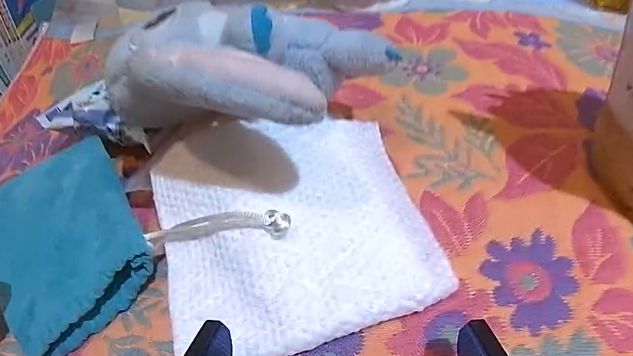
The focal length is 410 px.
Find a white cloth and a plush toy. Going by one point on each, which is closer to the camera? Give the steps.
White cloth: pixel (301, 236), depth ≈ 14.4 cm
Plush toy: pixel (219, 66), depth ≈ 10.6 cm
Depths: 10.6 < 14.4
Closer to the camera: plush toy
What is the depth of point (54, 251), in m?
0.15
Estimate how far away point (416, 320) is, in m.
0.14
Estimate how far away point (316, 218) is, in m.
0.15
